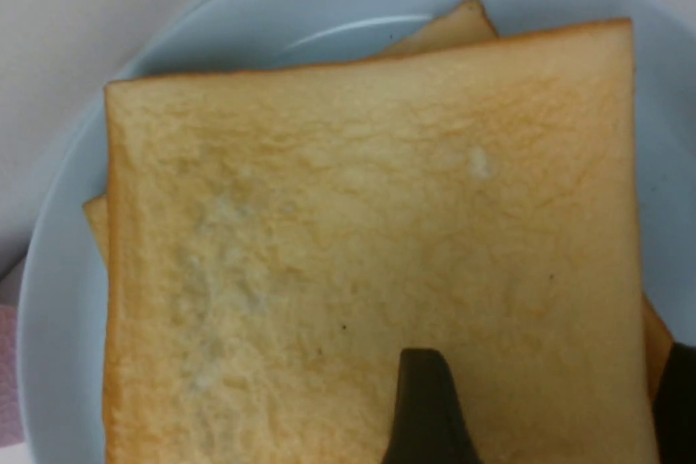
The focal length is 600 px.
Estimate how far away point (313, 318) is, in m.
0.128
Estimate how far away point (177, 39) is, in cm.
16.5
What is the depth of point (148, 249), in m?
0.137
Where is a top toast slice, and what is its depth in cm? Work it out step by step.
Pixel: (355, 233)
Edge pixels: (108, 251), (638, 249)
Apparent size = √((638 - 108)² + (251 - 249)²) = 530 px
Actual size ≈ 11.3 cm
Distance from the camera = focal length × actual size / apparent size = 600 × 11.3 / 530 = 12.8 cm
